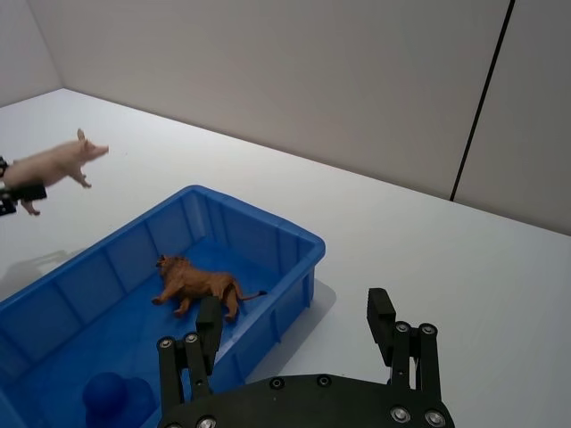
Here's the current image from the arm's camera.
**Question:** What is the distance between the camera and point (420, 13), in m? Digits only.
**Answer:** 0.378

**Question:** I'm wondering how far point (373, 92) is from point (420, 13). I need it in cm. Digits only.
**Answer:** 10.3

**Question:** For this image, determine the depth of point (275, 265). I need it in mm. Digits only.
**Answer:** 368

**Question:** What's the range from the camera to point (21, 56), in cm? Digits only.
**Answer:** 79.2

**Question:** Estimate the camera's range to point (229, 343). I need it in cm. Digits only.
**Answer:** 24.1

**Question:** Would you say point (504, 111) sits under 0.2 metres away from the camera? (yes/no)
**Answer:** No.

